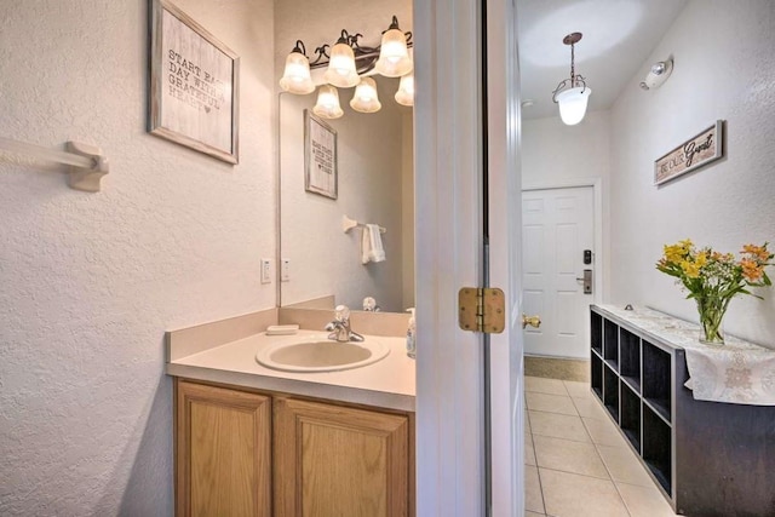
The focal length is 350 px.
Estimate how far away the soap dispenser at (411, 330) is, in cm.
115.1
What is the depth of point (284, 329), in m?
1.537
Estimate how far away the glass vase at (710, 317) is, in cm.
156.5
